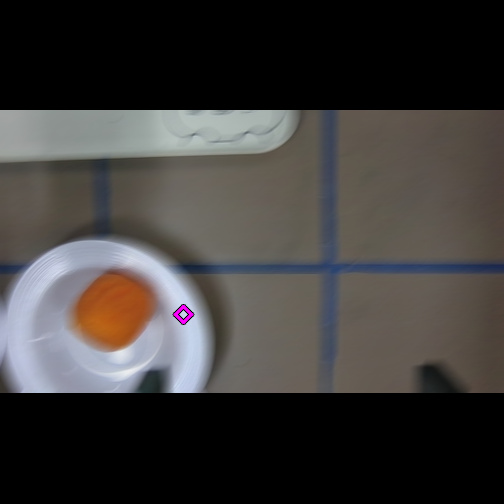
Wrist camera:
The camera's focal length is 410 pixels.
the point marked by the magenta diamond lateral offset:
9.1 cm left
